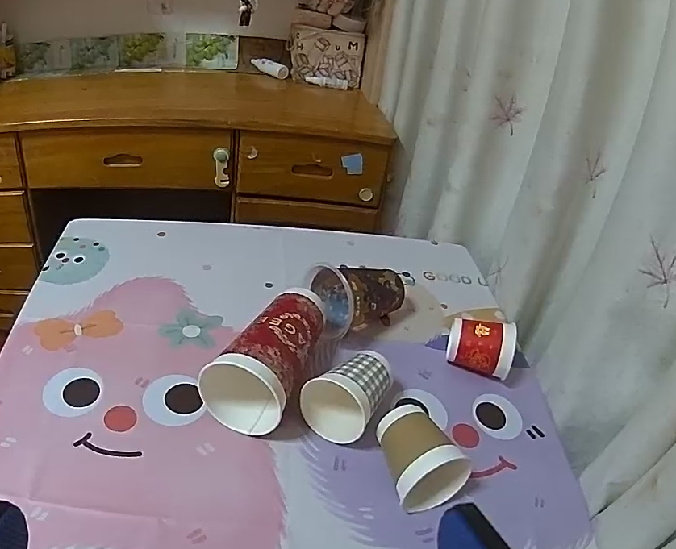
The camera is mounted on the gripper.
Input: Locate a wooden desk and estimate the distance from the camera (metres).
Output: (151, 119), 1.226 metres
Input: How far do you reckon the grey checked cup at pixel (348, 389) is from the spot at (617, 264), in metres?
Output: 0.429 metres.
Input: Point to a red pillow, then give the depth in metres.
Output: Not in this picture.
